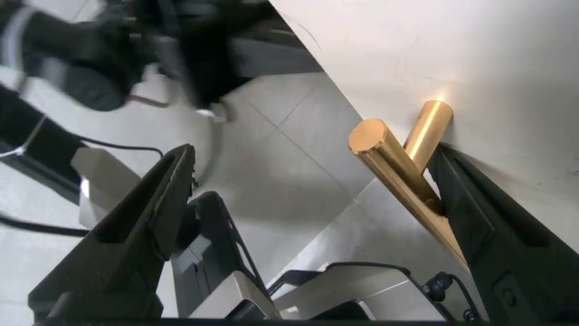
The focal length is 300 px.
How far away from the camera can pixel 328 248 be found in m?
0.93

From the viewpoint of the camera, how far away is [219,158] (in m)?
0.66

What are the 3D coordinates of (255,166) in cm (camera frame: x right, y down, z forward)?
(-8.1, 0.6, 69.6)

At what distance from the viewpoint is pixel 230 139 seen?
2.092 feet

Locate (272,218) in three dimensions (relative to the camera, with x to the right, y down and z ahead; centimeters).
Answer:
(-4.9, 15.3, 82.4)

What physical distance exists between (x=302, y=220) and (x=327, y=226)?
4.10 inches

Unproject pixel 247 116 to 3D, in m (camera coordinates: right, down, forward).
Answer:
(-0.089, -0.098, 0.612)

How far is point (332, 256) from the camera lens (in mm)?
921

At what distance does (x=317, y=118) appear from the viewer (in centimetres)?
65.6

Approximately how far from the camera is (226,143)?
640 mm

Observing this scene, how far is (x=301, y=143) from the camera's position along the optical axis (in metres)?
0.69

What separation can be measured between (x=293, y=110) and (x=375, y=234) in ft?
1.47

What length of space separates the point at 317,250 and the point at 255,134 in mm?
493

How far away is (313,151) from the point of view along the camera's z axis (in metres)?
0.71

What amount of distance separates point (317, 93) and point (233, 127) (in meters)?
0.19

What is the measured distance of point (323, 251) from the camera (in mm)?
944

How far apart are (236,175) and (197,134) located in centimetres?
13.8

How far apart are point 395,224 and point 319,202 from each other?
0.22 meters
